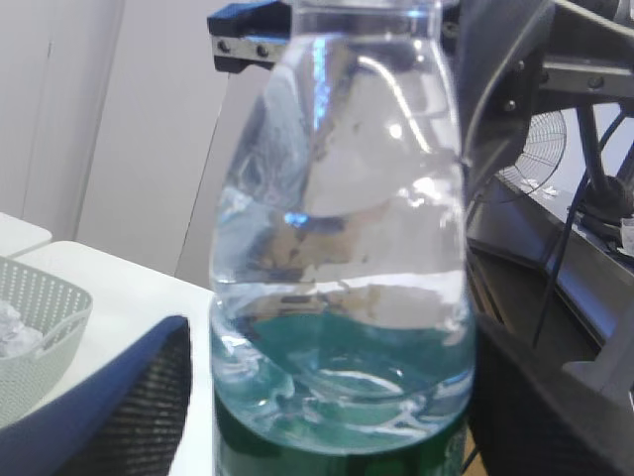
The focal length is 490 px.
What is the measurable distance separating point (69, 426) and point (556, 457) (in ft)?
0.243

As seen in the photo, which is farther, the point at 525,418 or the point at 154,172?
the point at 154,172

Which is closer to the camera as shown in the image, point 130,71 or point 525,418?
point 525,418

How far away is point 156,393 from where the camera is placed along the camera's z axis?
98 millimetres

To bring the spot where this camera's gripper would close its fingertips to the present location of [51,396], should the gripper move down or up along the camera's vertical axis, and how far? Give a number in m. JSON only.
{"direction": "down", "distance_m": 0.145}

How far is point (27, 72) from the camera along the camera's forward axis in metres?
1.436

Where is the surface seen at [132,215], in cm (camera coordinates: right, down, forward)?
(-74.6, -2.5, 197.3)

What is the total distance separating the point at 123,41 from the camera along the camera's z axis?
176.5 centimetres

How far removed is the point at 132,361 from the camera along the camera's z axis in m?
0.094

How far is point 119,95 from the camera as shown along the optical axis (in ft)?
5.986

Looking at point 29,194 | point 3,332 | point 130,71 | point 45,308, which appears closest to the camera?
point 3,332

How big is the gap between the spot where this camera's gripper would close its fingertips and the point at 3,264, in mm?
538

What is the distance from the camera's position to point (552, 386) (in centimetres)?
8.5

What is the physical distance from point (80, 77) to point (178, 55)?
13.28 inches

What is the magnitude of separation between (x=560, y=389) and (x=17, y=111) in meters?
1.690

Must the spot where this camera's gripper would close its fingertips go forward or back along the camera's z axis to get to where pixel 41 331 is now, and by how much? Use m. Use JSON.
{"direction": "forward", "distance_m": 0.411}

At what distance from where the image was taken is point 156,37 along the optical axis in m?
1.739

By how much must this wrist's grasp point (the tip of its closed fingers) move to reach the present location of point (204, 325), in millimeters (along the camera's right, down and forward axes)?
(-162, 115, 571)

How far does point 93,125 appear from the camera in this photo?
6.075 ft

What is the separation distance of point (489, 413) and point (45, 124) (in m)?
1.787

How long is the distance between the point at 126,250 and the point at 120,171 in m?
0.336

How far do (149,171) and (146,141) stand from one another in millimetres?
115

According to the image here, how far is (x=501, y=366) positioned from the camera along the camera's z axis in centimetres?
9.6

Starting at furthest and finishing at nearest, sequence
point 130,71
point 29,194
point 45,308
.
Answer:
point 130,71, point 29,194, point 45,308

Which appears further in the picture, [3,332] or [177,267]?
[177,267]

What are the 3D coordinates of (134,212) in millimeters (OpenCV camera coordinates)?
(-736, -37, 1967)

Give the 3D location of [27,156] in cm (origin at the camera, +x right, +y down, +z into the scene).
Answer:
(-92.3, -20.9, 156.6)
